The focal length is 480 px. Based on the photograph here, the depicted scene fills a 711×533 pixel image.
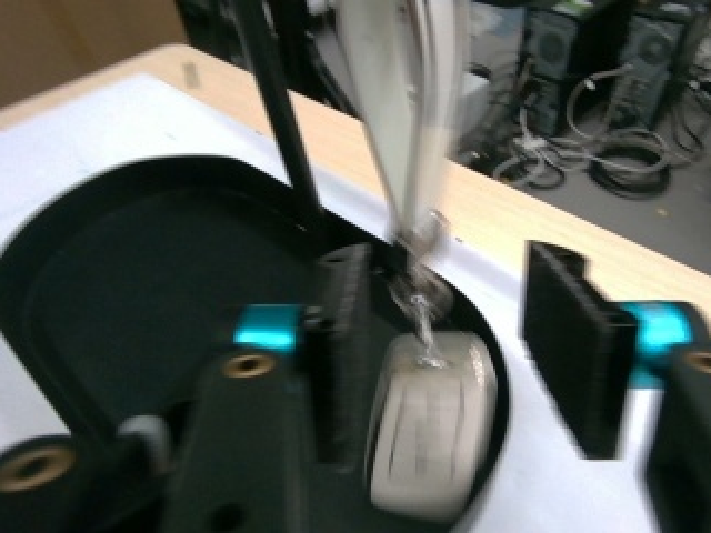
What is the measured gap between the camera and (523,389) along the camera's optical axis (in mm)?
217

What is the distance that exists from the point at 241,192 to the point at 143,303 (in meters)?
0.098

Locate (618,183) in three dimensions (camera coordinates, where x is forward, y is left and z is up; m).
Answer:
(1.332, -0.762, 0.241)

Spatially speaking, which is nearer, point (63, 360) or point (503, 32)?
point (63, 360)

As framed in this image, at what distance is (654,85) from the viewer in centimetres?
132.6

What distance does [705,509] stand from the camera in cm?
5.6

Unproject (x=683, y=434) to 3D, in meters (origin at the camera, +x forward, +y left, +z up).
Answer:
(0.061, -0.044, -0.023)

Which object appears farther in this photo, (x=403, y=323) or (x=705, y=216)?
(x=705, y=216)

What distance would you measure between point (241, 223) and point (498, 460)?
8.36 inches

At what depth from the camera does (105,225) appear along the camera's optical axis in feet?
1.079

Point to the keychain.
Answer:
(432, 427)

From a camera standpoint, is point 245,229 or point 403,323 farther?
point 245,229

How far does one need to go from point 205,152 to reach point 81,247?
0.115 m

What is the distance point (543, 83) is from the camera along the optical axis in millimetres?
1393

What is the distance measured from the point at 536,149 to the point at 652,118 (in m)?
0.363

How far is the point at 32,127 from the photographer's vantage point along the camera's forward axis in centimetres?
44.2

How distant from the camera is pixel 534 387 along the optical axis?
0.712ft

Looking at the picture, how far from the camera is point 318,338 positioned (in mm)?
80
